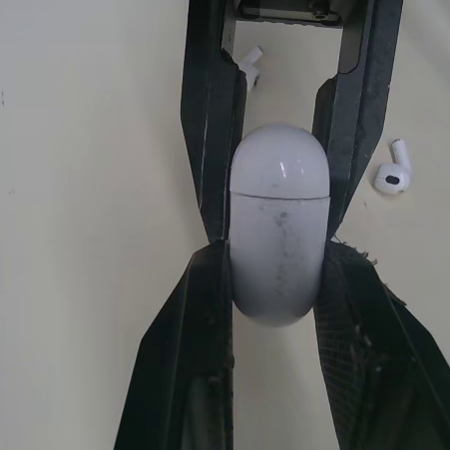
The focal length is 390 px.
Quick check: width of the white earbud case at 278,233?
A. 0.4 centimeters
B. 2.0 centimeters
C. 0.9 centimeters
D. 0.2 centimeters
B. 2.0 centimeters

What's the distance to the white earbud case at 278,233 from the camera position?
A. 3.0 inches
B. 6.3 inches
A. 3.0 inches

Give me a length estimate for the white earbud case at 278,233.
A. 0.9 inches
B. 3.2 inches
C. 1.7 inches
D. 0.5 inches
C. 1.7 inches

